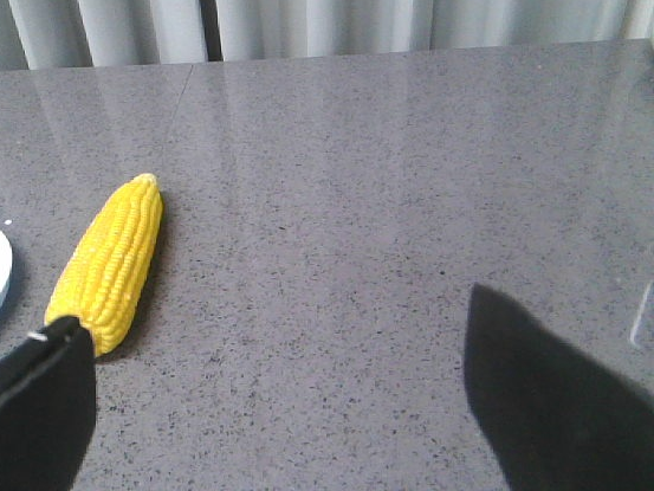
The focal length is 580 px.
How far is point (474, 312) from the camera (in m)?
0.115
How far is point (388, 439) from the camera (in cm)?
30.8
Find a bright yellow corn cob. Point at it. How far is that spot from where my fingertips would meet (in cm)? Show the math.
Where the fingertips would meet: at (286, 353), depth ≈ 11.7 cm
Bright yellow corn cob: at (101, 283), depth ≈ 35.7 cm
Ahead = object depth − fingertip depth = 35.7 − 11.7 = 24.0 cm
Right of the fingertips ≈ -10.7 cm
Down from the fingertips ≈ 2.3 cm
Total distance = √(ahead² + right² + down²) = √(24.0² + (-10.7)² + 2.3²) = 26.4 cm
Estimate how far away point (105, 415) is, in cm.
33.0
